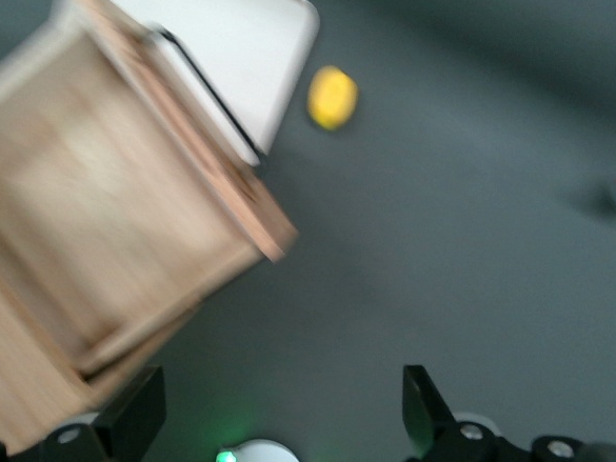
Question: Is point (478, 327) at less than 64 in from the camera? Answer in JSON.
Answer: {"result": true}

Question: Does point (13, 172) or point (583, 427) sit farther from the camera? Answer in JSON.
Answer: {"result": "point (583, 427)"}

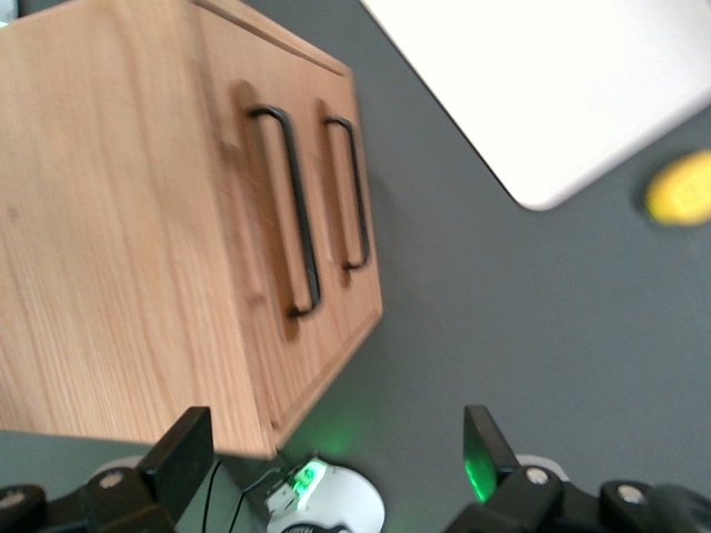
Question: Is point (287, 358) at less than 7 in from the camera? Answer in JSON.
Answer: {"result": false}

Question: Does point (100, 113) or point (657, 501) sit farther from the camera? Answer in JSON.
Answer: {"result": "point (100, 113)"}

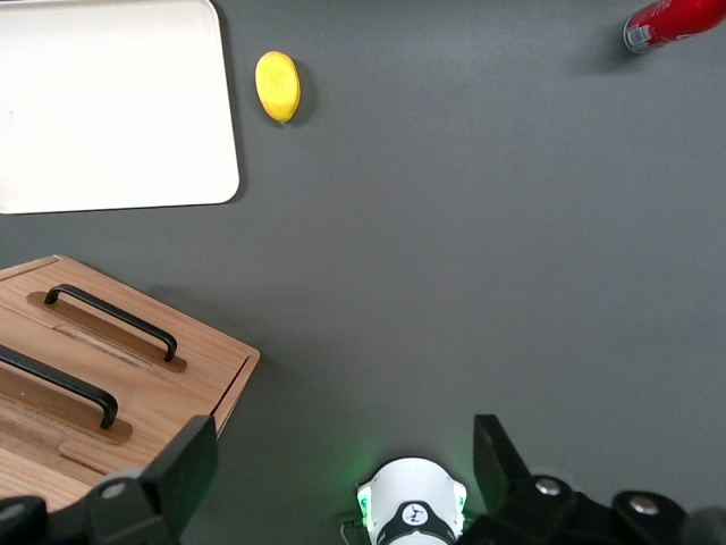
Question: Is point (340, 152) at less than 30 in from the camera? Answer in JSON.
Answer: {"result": true}

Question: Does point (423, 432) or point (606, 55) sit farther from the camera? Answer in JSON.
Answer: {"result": "point (423, 432)"}

